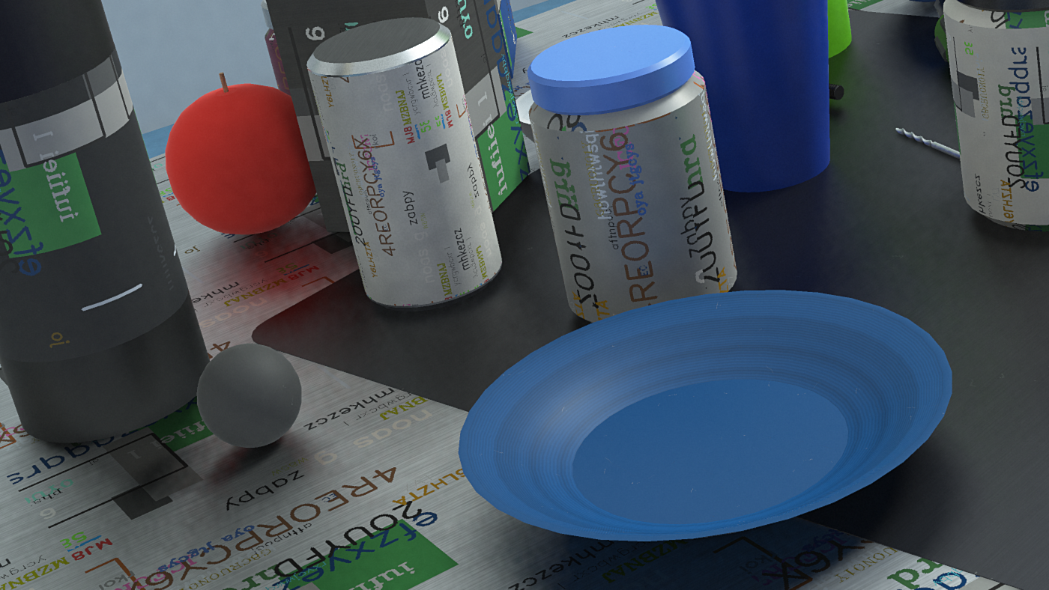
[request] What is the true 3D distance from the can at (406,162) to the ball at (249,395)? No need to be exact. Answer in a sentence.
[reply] The Euclidean distance from the can at (406,162) to the ball at (249,395) measures 139 mm.
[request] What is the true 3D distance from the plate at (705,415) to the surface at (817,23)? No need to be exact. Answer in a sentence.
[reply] The Euclidean distance from the plate at (705,415) to the surface at (817,23) measures 250 mm.
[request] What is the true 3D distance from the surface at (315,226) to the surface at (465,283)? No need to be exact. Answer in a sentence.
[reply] The Euclidean distance from the surface at (315,226) to the surface at (465,283) measures 157 mm.
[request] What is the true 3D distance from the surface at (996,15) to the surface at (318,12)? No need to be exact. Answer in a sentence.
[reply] The Euclidean distance from the surface at (996,15) to the surface at (318,12) measures 328 mm.
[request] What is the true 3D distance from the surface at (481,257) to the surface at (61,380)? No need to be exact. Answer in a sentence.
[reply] The Euclidean distance from the surface at (481,257) to the surface at (61,380) measures 196 mm.
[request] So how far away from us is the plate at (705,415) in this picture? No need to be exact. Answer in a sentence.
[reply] The plate at (705,415) appears at a camera distance of 735 mm.
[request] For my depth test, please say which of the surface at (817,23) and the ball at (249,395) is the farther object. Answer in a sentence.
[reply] Of the surface at (817,23) and the ball at (249,395), the one farther from the camera is the surface at (817,23).
